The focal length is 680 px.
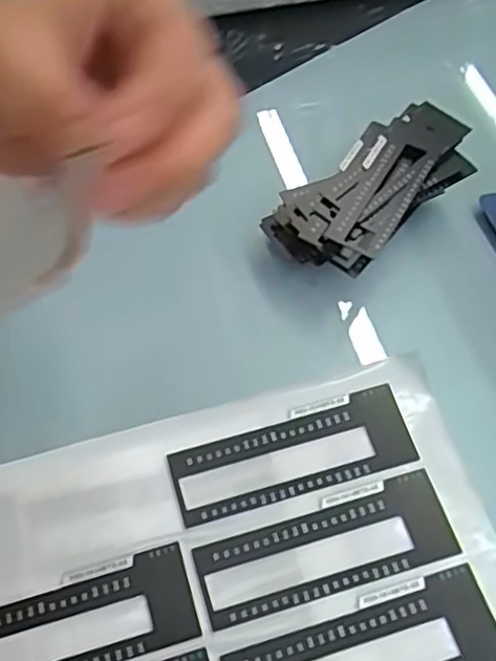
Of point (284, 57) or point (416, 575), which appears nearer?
point (416, 575)

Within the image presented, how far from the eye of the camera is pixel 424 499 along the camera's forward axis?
24.8cm

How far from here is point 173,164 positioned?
0.559 ft

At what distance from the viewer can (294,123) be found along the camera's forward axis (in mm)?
533

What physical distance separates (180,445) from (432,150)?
0.639 feet

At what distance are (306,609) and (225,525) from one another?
0.036 metres

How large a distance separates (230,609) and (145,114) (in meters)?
0.159

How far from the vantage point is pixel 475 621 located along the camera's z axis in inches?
9.14

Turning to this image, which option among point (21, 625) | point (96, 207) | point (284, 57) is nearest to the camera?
point (96, 207)

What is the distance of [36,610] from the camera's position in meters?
0.221

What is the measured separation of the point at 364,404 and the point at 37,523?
0.125 metres

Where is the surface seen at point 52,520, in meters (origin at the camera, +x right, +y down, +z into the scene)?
(-0.067, 0.065, 0.233)

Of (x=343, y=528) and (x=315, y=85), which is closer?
(x=343, y=528)

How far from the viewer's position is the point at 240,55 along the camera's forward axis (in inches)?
18.01

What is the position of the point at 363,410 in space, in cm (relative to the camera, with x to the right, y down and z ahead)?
(4.2, 2.9, 25.9)

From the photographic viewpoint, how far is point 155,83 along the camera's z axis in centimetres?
15.3

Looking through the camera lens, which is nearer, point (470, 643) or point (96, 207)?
point (96, 207)

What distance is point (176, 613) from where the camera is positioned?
0.738ft

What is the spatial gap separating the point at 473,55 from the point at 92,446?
0.432m

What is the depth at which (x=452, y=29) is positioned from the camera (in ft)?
1.606

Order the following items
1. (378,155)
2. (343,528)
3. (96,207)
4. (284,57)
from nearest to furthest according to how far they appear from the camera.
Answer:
1. (96,207)
2. (343,528)
3. (378,155)
4. (284,57)

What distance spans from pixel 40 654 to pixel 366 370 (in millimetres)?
146

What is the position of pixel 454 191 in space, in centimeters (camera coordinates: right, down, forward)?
(10.8, -7.4, 36.4)
